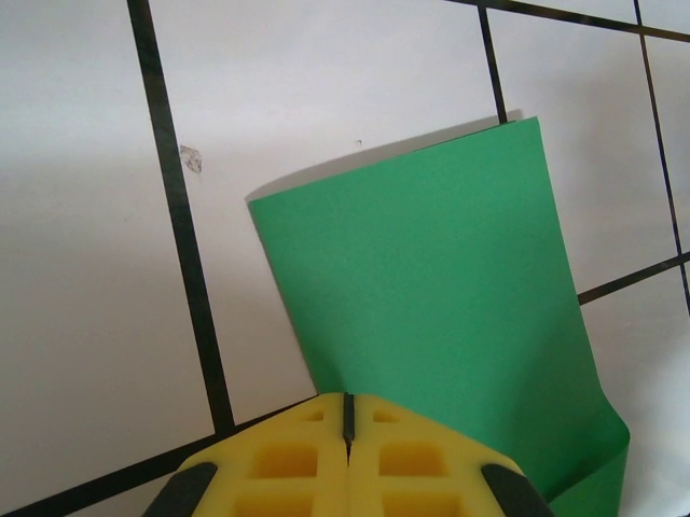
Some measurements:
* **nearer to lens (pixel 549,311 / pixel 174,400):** pixel 174,400
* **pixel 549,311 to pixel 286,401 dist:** 0.089 metres
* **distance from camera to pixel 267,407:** 0.088 metres
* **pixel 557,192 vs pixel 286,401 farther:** pixel 557,192
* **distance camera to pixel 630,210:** 0.165 metres
